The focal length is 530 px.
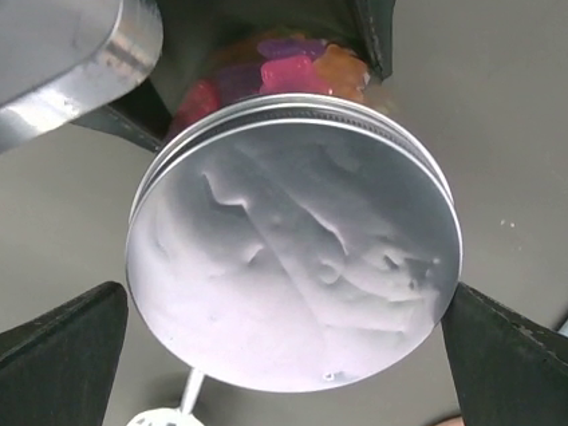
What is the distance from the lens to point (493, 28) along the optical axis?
0.196 metres

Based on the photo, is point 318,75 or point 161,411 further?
point 161,411

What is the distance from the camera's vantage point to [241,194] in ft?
0.377

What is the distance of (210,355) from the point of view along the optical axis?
138 millimetres

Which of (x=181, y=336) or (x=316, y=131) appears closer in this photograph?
(x=316, y=131)

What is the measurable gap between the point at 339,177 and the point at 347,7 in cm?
10.5

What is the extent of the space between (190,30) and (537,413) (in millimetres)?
168

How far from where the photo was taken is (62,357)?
0.108m

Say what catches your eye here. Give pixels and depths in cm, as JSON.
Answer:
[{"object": "lid", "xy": [295, 256], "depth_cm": 12.3}]

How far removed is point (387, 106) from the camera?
211 millimetres

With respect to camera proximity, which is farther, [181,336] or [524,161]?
[524,161]

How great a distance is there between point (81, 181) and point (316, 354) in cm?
14.2

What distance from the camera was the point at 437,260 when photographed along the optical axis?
0.410 feet

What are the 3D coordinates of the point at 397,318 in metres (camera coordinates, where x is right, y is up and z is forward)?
(0.029, -0.027, 0.133)

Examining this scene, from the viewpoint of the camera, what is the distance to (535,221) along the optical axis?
23.9 cm

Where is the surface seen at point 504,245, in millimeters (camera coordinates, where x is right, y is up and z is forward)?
(105, -16, 246)

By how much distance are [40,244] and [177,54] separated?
0.113 meters

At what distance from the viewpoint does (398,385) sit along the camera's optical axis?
0.965ft
